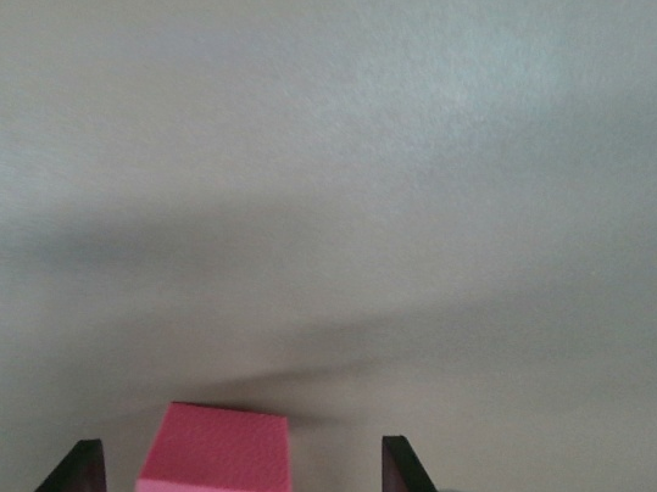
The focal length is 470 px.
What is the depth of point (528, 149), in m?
0.206
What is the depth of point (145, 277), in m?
0.218
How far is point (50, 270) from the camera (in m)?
0.217
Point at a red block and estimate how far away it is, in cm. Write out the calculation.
Pixel: (215, 480)
Endpoints: (137, 481), (290, 491)
Span in the image = sqrt((290 - 137)^2 + (491 - 481)^2) = 153 px
Actual span: about 6.0 cm
Depth = focal length * actual span / span in the image = 470 * 6.0 / 153 = 18.4 cm
